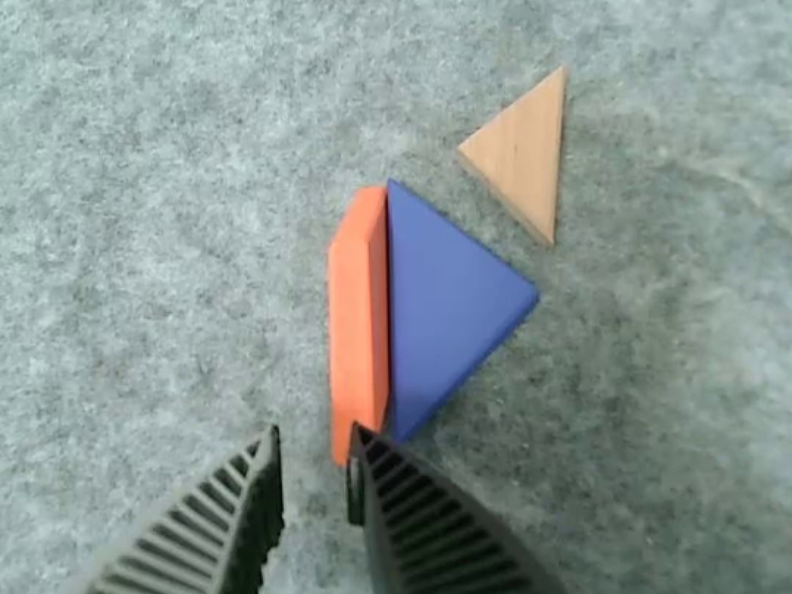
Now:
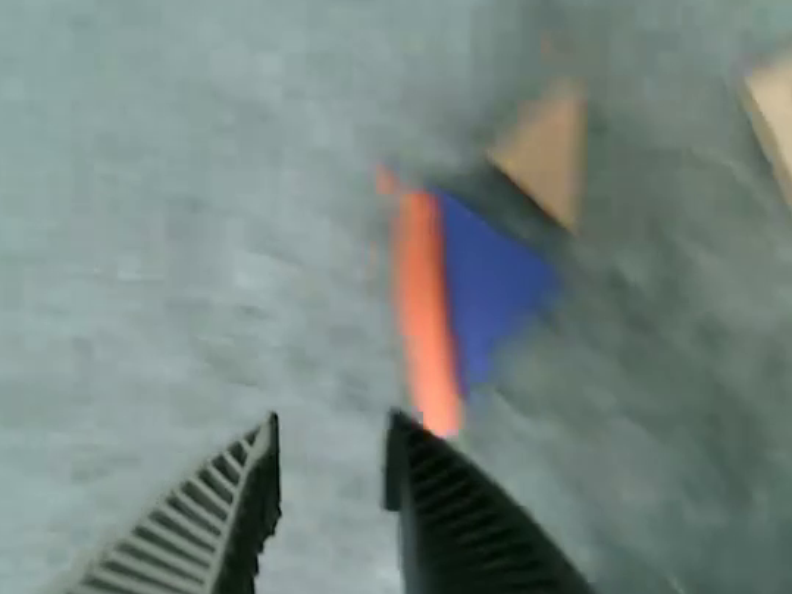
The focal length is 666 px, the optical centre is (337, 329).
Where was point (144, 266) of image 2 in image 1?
[40, 252]
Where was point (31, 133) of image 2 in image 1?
out of view
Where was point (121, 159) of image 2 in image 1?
[54, 135]
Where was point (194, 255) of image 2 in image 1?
[104, 245]
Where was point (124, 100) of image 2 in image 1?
[79, 79]
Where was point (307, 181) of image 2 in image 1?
[261, 179]
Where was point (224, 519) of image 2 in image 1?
on the gripper
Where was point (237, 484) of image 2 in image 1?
on the gripper
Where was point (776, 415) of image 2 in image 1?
out of view
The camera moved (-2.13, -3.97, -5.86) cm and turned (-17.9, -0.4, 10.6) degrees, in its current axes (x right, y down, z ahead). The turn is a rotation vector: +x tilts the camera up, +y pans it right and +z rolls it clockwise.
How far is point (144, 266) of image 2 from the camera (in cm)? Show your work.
Match in image 1: (40, 252)
Lens distortion: small
With the camera's turn undone = (40, 252) rotated by (17.9, 0.4, -10.6) degrees = (-7, 90)
Shift in y = 90 − 266 = -176 px
Pixels from centre = 90 − 329 = -239 px
Depth = (focal length × move down − pixels from centre × move ahead) ÷ shift = (666 × (-3.97) − (-239) × (-5.86)) ÷ (-176) = (-2644.02 − 1400.54) ÷ (-176) = -4044.56 ÷ (-176) = 23.0 cm
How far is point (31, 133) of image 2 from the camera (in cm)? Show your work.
Match in image 1: out of view, so can't triangulate
Depth ≈ 24.1 cm
